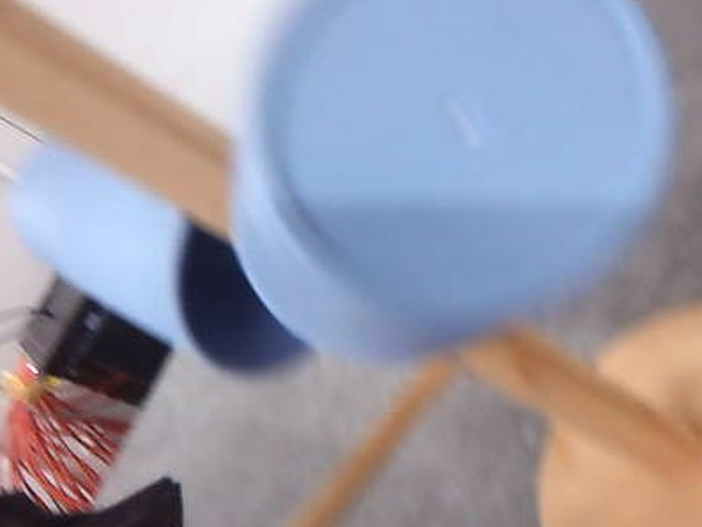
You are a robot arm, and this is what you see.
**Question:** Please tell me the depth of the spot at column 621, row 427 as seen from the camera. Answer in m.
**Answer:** about 0.280 metres

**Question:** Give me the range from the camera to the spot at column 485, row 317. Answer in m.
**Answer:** about 0.138 metres

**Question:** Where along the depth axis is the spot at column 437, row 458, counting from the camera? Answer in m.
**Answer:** about 0.457 metres

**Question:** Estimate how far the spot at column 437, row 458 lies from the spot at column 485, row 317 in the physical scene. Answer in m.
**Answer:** about 0.337 metres

